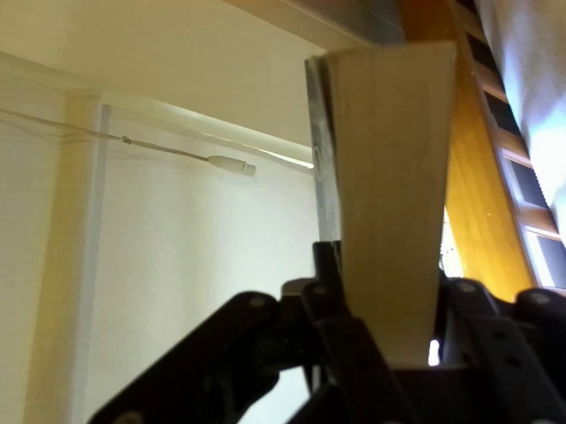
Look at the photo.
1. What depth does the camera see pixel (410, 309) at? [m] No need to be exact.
About 0.13 m.
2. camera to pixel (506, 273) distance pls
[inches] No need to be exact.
Roughly 16 in.
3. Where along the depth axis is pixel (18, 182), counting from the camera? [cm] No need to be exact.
Roughly 27 cm from the viewpoint.
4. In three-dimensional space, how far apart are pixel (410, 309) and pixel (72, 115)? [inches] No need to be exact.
The distance is about 11 in.
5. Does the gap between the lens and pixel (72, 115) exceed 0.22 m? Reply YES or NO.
YES
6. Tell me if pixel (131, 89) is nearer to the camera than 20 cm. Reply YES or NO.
NO
